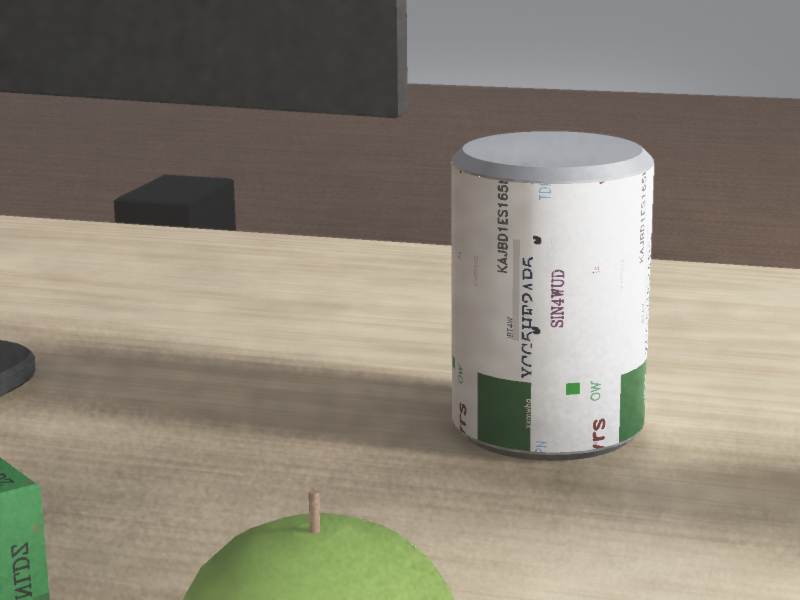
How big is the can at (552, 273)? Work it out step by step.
Actual size ≈ 12.5 cm
Endpoints: (552, 131), (552, 460)
Size in pixels = 460 - 131 = 329 px
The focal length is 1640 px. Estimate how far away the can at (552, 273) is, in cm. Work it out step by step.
Distance from the camera = focal length * actual size / size in pixels = 1640 * 12.5 / 329 = 62.3 cm
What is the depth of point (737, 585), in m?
0.51
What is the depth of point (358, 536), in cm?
39.0
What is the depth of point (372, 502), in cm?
56.9
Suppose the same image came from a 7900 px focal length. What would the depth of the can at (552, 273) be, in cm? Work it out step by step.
Distance from the camera = focal length * actual size / size in pixels = 7900 * 12.5 / 329 = 300.2 cm
